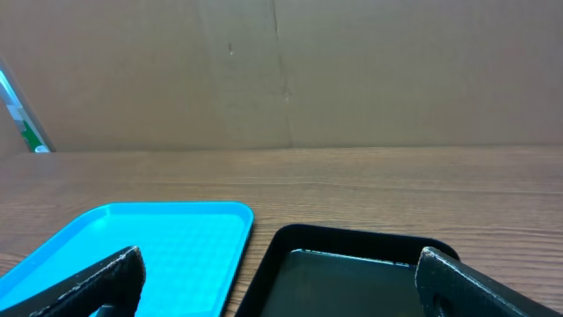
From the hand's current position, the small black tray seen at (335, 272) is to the right.
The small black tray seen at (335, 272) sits 315 mm from the camera.
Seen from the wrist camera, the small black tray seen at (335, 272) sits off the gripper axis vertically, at 176 mm down.
